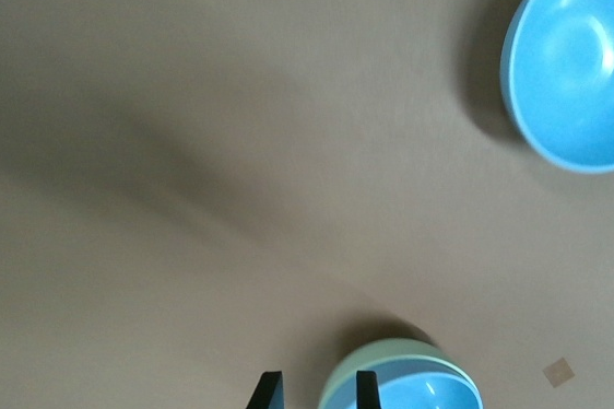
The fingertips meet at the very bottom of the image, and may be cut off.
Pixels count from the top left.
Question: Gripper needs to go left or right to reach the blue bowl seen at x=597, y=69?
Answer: right

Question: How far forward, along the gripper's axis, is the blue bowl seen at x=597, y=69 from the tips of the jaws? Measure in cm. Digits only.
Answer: 13.5

